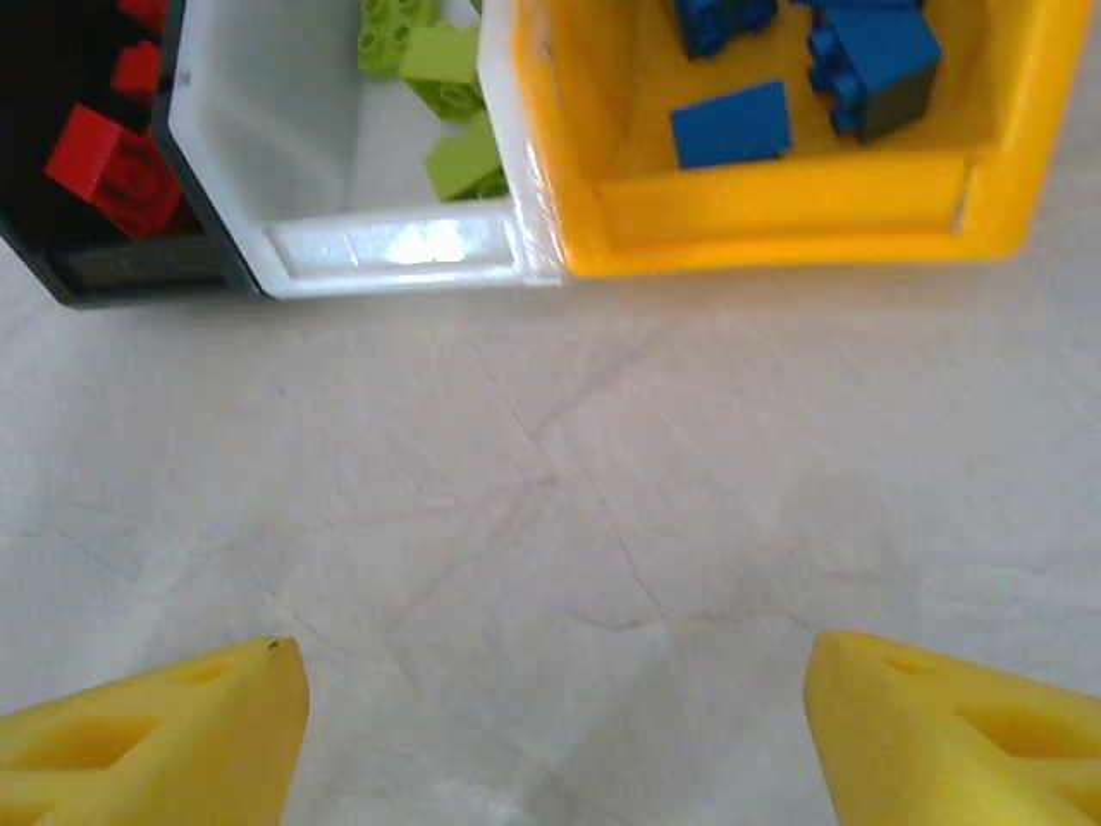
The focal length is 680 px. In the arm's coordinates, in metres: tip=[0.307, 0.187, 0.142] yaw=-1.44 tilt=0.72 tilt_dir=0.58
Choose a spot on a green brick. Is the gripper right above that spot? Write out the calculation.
Green brick: pixel (437, 67)
Where the gripper would land: (699, 596)
Error right in the picture ≈ -0.074 m
Error up in the picture ≈ 0.179 m
Picture right, in the arm's axes = (cos(yaw), sin(yaw)) = (cos(-1.44), sin(-1.44)) = (0.130, -0.991)
Picture up, in the arm's axes = (-sin(yaw), cos(yaw)) = (0.991, 0.130)
Move = error right × picture right + error up × picture up = -0.074 × (0.130, -0.991) + 0.179 × (0.991, 0.130) = (0.168, 0.097) m
New position = tip + move = (0.307, 0.187) + (0.168, 0.097) = (0.475, 0.284) m
Distance to move = √(0.168² + 0.097²) = 0.194 m
Lined up (within 0.02 m)? 0.194 ≥ 0.02, so no
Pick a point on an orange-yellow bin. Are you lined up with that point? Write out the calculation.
Orange-yellow bin: pixel (947, 190)
Where the gripper would land: (699, 596)
Error right in the picture ≈ 0.072 m
Error up in the picture ≈ 0.101 m
Picture right, in the arm's axes = (cos(yaw), sin(yaw)) = (cos(-1.44), sin(-1.44)) = (0.130, -0.991)
Picture up, in the arm's axes = (-sin(yaw), cos(yaw)) = (0.991, 0.130)
Move = error right × picture right + error up × picture up = 0.072 × (0.130, -0.991) + 0.101 × (0.991, 0.130) = (0.109, -0.058) m
New position = tip + move = (0.307, 0.187) + (0.109, -0.058) = (0.416, 0.129) m
Distance to move = √(0.109² + (-0.058)²) = 0.123 m
Lined up (within 0.02 m)? 0.123 ≥ 0.02, so no
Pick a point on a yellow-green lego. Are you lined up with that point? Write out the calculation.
Yellow-green lego: pixel (387, 26)
Where the gripper would land: (699, 596)
Error right in the picture ≈ -0.110 m
Error up in the picture ≈ 0.223 m
Picture right, in the arm's axes = (cos(yaw), sin(yaw)) = (cos(-1.44), sin(-1.44)) = (0.130, -0.991)
Picture up, in the arm's axes = (-sin(yaw), cos(yaw)) = (0.991, 0.130)
Move = error right × picture right + error up × picture up = -0.110 × (0.130, -0.991) + 0.223 × (0.991, 0.130) = (0.207, 0.138) m
New position = tip + move = (0.307, 0.187) + (0.207, 0.138) = (0.514, 0.325) m
Distance to move = √(0.207² + 0.138²) = 0.249 m
Lined up (within 0.02 m)? 0.249 ≥ 0.02, so no
